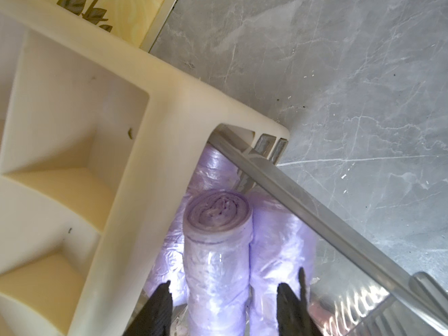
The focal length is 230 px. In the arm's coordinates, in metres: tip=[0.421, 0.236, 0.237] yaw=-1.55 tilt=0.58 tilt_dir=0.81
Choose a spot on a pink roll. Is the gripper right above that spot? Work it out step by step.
Pink roll: at (169, 266)
Spot straight below the gripper: (292, 195)
Error right in the picture ≈ -0.046 m
Error up in the picture ≈ -0.011 m
Picture right, in the arm's axes = (cos(yaw), sin(yaw)) = (cos(-1.55), sin(-1.55)) = (0.021, -1.000)
Picture up, in the arm's axes = (-sin(yaw), cos(yaw)) = (1.000, 0.021)
Move = error right * picture right + error up * picture up = -0.046 * (0.021, -1.000) + (-0.011) * (1.000, 0.021) = (-0.012, 0.046) m
Target = tip + move = (0.421, 0.236) + (-0.012, 0.046) = (0.409, 0.282) m
Distance to move = sqrt((-0.012)^2 + 0.046^2) = 0.048 m
Lined up (within 0.02 m)? 0.048 >= 0.02, so no
